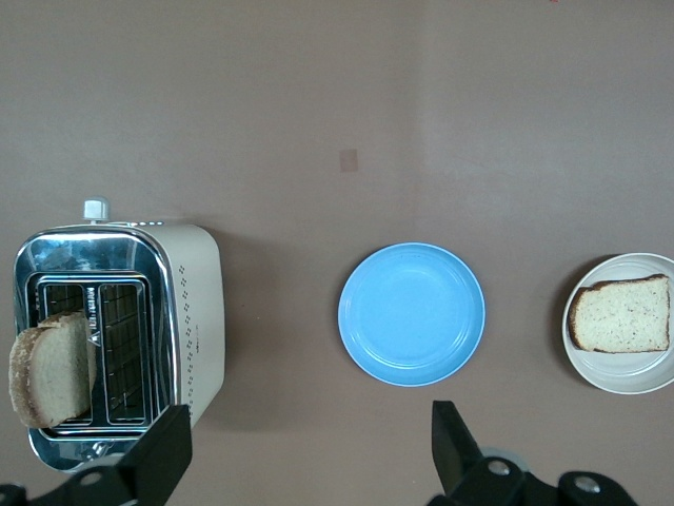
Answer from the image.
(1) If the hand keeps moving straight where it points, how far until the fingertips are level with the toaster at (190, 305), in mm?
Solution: 264 millimetres
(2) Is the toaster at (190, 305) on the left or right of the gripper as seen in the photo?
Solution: left
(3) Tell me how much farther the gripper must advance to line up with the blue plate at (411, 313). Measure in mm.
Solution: 398 millimetres
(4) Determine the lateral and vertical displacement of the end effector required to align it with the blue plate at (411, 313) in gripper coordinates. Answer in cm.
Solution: right by 10.7 centimetres, down by 5.0 centimetres
